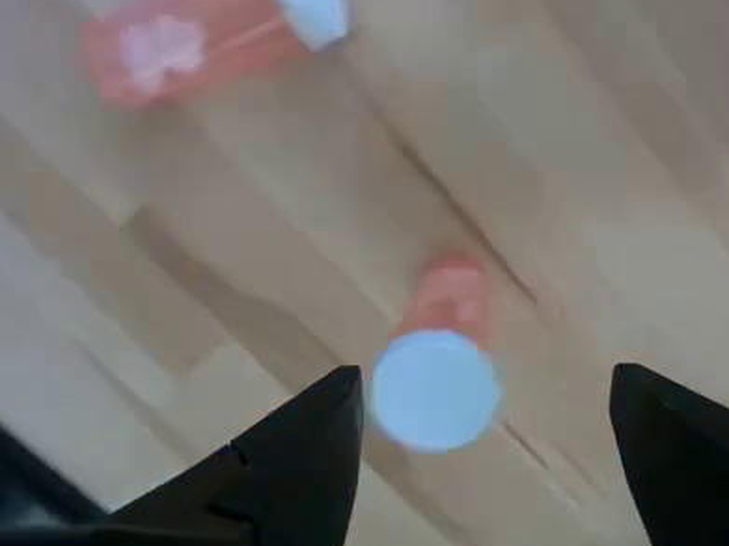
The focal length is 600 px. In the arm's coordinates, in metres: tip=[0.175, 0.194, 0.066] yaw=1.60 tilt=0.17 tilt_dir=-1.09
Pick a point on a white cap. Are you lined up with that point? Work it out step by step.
White cap: at (437, 390)
Where the gripper would land: (518, 250)
Error right in the picture ≈ -0.014 m
Error up in the picture ≈ -0.009 m
Picture right, in the arm's axes = (cos(yaw), sin(yaw)) = (cos(1.60), sin(1.60)) = (-0.029, 1.000)
Picture up, in the arm's axes = (-sin(yaw), cos(yaw)) = (-1.000, -0.029)
Move = error right * picture right + error up * picture up = -0.014 * (-0.029, 1.000) + (-0.009) * (-1.000, -0.029) = (0.009, -0.014) m
Goal = tip + move = (0.175, 0.194) + (0.009, -0.014) = (0.184, 0.180) m
Length of the move = sqrt(0.009^2 + (-0.014)^2) = 0.017 m
Lined up (within 0.02 m)? 0.017 < 0.02, so yes
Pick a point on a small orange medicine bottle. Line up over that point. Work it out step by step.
Small orange medicine bottle: at (247, 15)
Where the gripper would land: (518, 250)
Error right in the picture ≈ -0.074 m
Error up in the picture ≈ 0.063 m
Picture right, in the arm's axes = (cos(yaw), sin(yaw)) = (cos(1.60), sin(1.60)) = (-0.029, 1.000)
Picture up, in the arm's axes = (-sin(yaw), cos(yaw)) = (-1.000, -0.029)
Move = error right * picture right + error up * picture up = -0.074 * (-0.029, 1.000) + 0.063 * (-1.000, -0.029) = (-0.061, -0.076) m
Goal = tip + move = (0.175, 0.194) + (-0.061, -0.076) = (0.114, 0.118) m
Length of the move = sqrt((-0.061)^2 + (-0.076)^2) = 0.097 m
Lined up before moving (within 0.02 m)? 0.097 >= 0.02, so no
